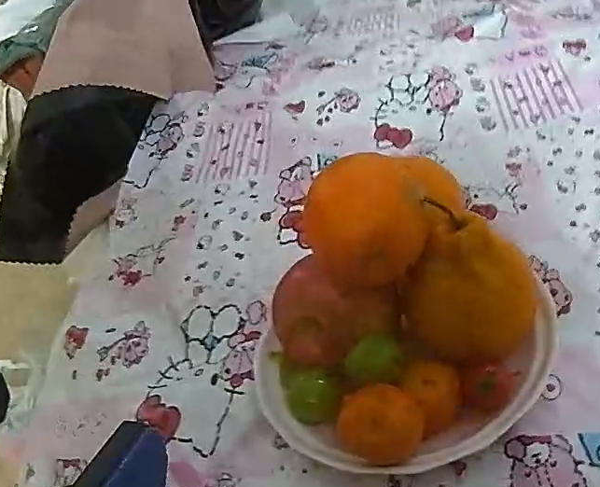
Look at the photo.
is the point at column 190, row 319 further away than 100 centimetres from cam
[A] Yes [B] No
B
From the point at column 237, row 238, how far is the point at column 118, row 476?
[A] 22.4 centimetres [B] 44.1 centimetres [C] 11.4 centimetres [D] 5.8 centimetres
B
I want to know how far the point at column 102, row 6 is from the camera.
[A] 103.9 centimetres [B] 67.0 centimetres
B
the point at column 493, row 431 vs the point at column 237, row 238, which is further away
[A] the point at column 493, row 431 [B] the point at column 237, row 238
B
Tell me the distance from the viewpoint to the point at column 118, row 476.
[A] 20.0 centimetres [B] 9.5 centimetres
B
